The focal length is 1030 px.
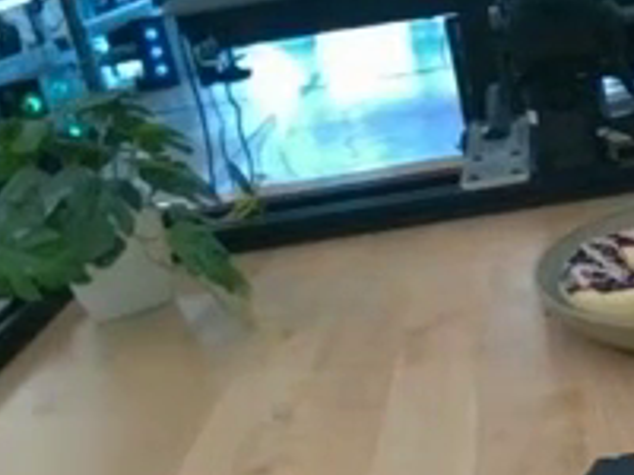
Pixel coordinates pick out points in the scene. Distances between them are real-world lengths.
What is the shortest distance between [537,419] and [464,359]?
79mm

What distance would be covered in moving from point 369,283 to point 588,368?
0.204 m

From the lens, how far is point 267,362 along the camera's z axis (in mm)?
579

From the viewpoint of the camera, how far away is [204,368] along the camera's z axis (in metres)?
0.591

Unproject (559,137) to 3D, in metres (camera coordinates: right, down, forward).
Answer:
(0.175, -0.073, 0.729)

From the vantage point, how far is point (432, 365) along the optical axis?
52.5 cm

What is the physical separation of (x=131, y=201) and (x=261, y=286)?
0.331ft

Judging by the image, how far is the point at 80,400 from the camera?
59.5cm

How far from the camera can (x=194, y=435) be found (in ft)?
1.705

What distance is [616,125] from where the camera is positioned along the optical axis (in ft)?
2.386

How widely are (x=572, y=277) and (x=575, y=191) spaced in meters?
0.204

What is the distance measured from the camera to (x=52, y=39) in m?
4.444

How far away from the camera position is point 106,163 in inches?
26.29

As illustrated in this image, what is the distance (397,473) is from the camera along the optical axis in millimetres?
438

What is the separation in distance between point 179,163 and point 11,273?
128 millimetres

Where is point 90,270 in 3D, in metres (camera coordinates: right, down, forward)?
(-0.126, 0.020, 0.635)

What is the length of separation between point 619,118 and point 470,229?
0.147m

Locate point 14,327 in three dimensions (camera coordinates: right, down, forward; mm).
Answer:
(-182, 58, 692)
